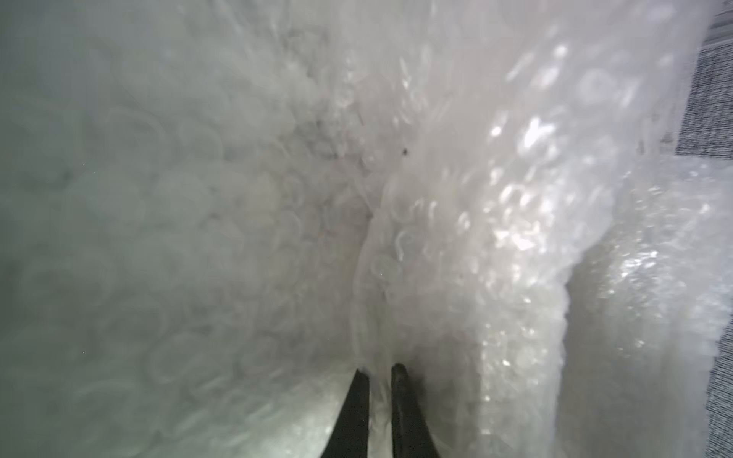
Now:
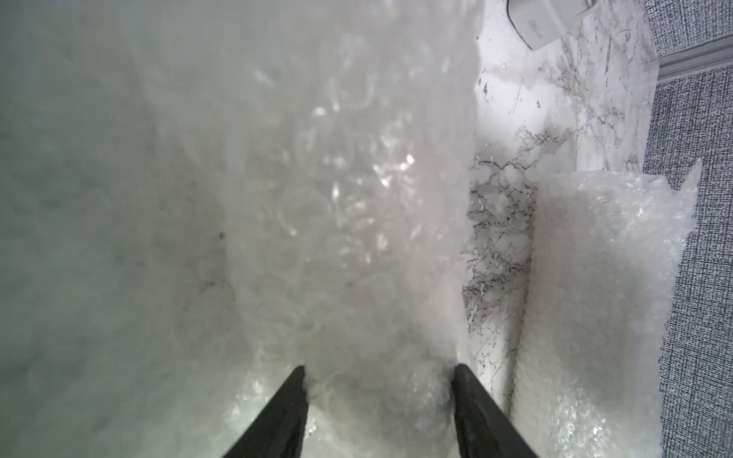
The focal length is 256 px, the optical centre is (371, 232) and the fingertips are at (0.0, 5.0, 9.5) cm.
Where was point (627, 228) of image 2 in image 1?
[685, 229]
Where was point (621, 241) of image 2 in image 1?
[676, 243]
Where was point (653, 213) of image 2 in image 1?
[719, 209]
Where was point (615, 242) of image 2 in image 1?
[668, 245]
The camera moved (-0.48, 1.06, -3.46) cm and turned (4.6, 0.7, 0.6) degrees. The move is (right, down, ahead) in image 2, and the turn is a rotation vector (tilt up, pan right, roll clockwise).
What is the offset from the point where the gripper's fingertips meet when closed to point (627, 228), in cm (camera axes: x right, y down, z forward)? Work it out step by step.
Match in image 1: (685, 229)
Lens distortion: small
Without the rotation = (685, 229) rotated by (-4.6, -0.7, -0.6) degrees = (678, 246)
Disparity in x = 678 - 627 = 51 px
Pixels from centre = 678 - 371 = 307 px
Depth = (focal length × move right - pixels from centre × move ahead) / disparity = (256 × (-0.48) - 307 × (-3.46)) / 51 = (-122.88 - (-1062.22)) / 51 = 939.34 / 51 = 18.4 cm
Right of the camera = (x - centre x) × depth / focal length = (627 - 371) × 18.4 / 256 = 18.4 cm
Down from the camera = (y - centre y) × depth / focal length = (228 - 232) × 18.4 / 256 = -0.3 cm
Offset = (right, down, depth) - fingertips = (18.4, -0.3, 18.4) - (0.0, 5.0, 9.5) = (18.4, -5.3, 8.9) cm
Between the fingers? no
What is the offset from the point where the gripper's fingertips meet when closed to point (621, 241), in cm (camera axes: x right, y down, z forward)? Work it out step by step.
Match in image 1: (676, 243)
Lens distortion: small
Without the rotation = (676, 243) rotated by (-4.6, -0.7, -0.6) degrees = (671, 260)
Disparity in x = 671 - 621 = 50 px
Pixels from centre = 671 - 371 = 300 px
Depth = (focal length × move right - pixels from centre × move ahead) / disparity = (256 × (-0.48) - 300 × (-3.46)) / 50 = (-122.88 - (-1038)) / 50 = 915.12 / 50 = 18.3 cm
Right of the camera = (x - centre x) × depth / focal length = (621 - 371) × 18.3 / 256 = 17.9 cm
Down from the camera = (y - centre y) × depth / focal length = (241 - 232) × 18.3 / 256 = 0.6 cm
Offset = (right, down, depth) - fingertips = (17.9, 0.6, 18.3) - (0.0, 5.0, 9.5) = (17.9, -4.4, 8.8) cm
Between the fingers? no
